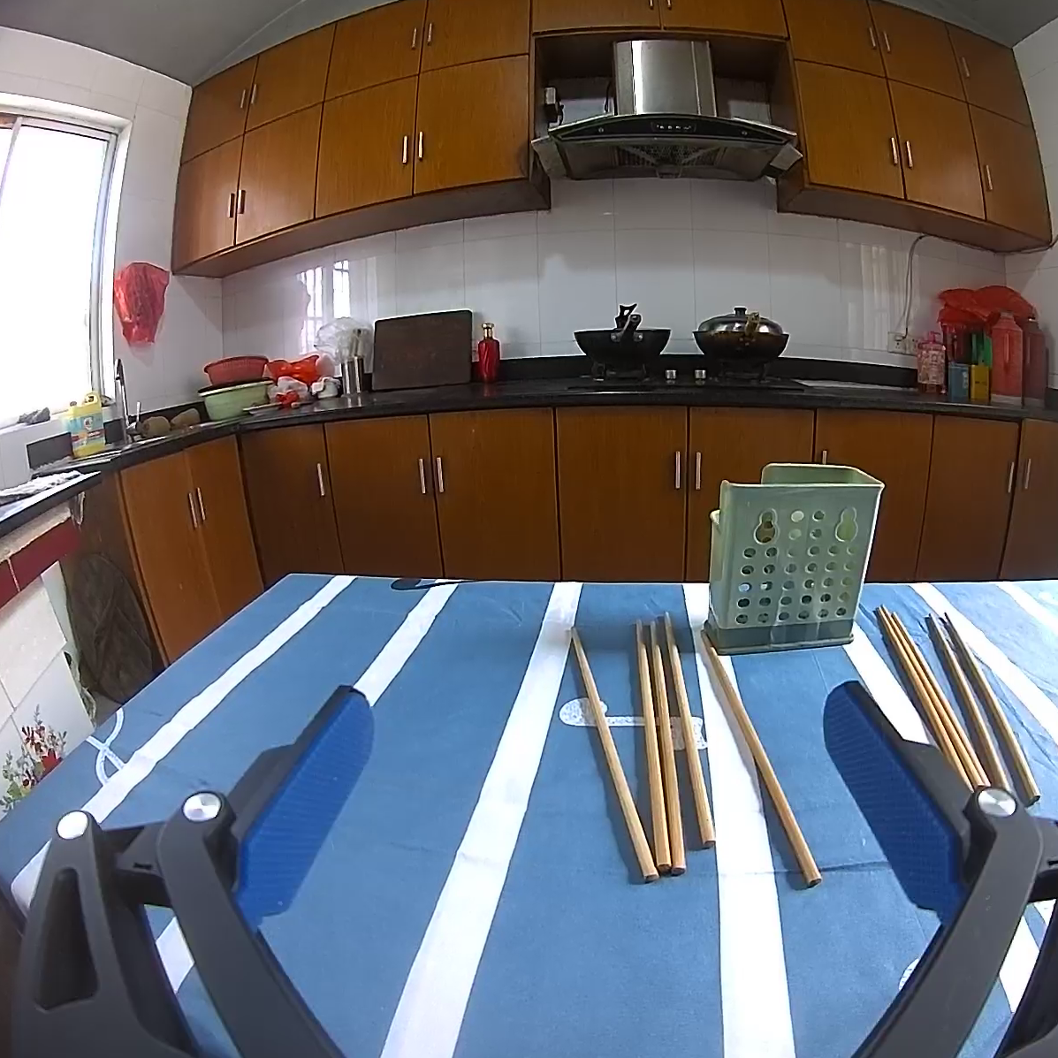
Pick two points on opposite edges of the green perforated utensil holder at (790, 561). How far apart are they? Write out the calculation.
Actual span ≈ 15.8 cm
Edge pixels: (786, 650), (801, 463)
Apparent span = √((801 - 786)² + (650 - 463)²) = 188 px
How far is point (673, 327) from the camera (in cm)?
192.9
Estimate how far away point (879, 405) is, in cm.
143.1
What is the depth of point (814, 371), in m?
1.94
